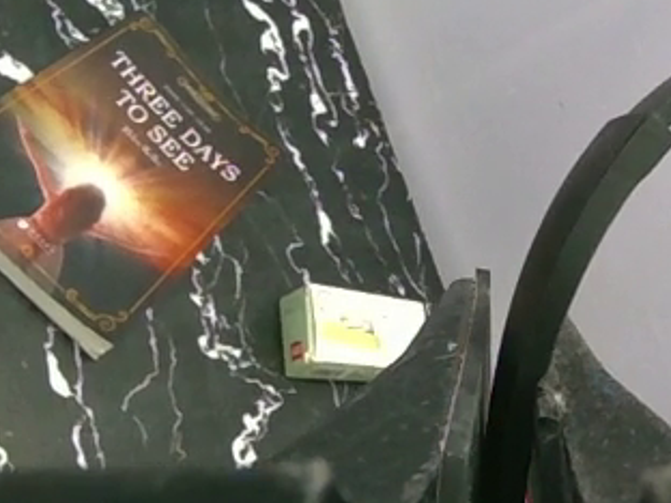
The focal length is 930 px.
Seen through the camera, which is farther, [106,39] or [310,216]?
[310,216]

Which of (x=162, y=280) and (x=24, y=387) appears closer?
(x=24, y=387)

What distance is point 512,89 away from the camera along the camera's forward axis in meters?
0.766

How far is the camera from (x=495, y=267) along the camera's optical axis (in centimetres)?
79.7

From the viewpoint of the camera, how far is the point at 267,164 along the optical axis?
0.695m

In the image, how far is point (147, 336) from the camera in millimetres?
595

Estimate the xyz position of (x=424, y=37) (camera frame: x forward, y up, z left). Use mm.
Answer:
(826, 192, -80)

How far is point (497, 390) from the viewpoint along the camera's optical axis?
0.106 m

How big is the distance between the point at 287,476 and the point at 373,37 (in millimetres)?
833

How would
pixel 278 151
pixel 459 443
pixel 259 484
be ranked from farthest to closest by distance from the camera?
pixel 278 151 > pixel 459 443 > pixel 259 484

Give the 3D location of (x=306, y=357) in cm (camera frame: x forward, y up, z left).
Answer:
(63.5, -7.0, 1.6)

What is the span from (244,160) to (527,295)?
58.2cm

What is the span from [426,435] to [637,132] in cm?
4.3

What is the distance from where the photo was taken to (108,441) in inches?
21.87

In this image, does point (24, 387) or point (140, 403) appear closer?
point (24, 387)

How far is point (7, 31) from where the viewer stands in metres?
0.607

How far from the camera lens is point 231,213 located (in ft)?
2.135

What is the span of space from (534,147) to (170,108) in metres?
0.291

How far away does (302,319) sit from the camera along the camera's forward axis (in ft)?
2.123

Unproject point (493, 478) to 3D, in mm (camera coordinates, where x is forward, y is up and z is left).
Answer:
(103, -25, -18)

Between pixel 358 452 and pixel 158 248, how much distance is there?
0.531 m

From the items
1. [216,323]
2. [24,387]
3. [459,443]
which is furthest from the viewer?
[216,323]

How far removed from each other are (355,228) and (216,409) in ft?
0.663
